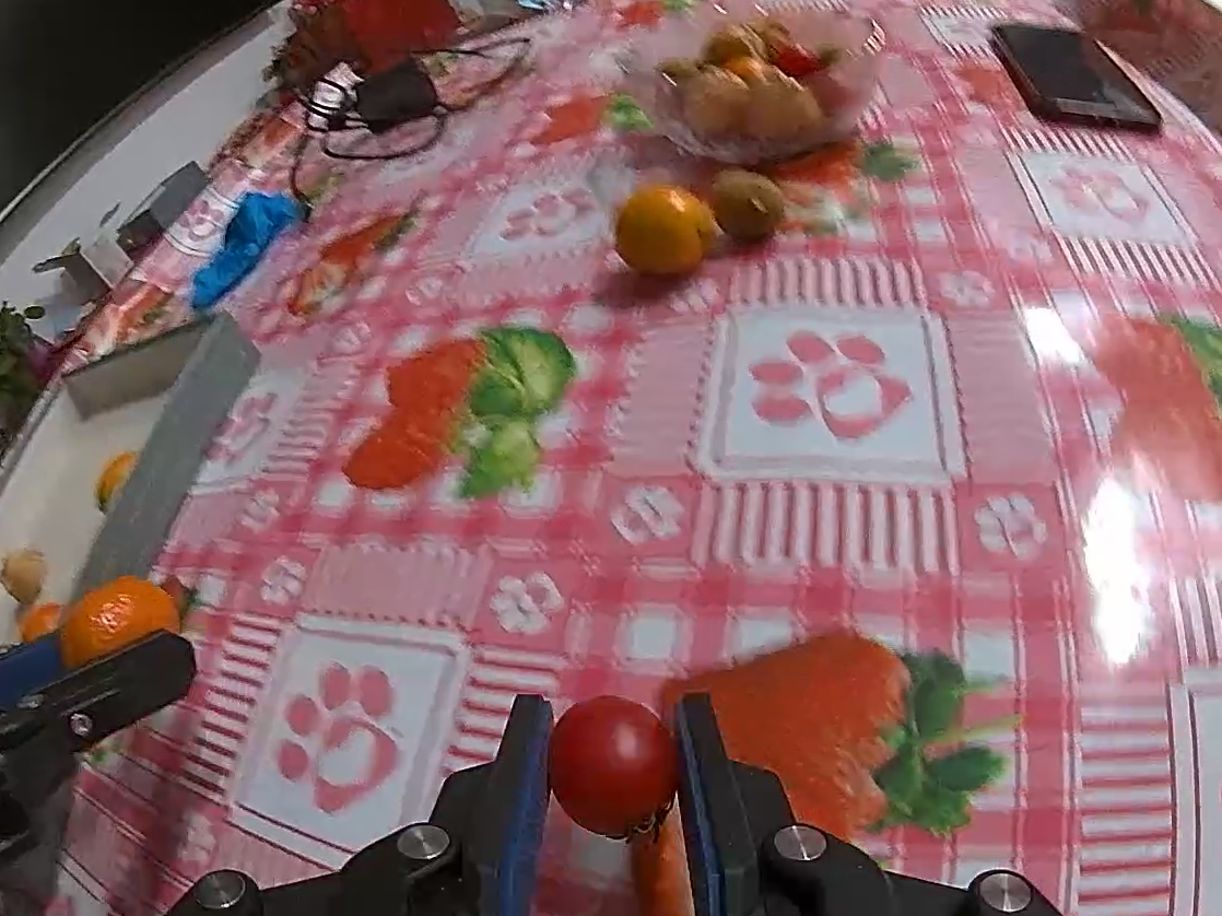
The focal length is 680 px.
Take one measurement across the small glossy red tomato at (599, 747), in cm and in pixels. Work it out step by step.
Actual span ≈ 2.3 cm
Opposite edges: (571, 707), (649, 817)
Span in pixels = √((649 − 571)² + (817 − 707)²) = 135 px
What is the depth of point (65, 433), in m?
0.350
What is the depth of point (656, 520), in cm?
18.0
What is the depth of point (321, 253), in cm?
35.5
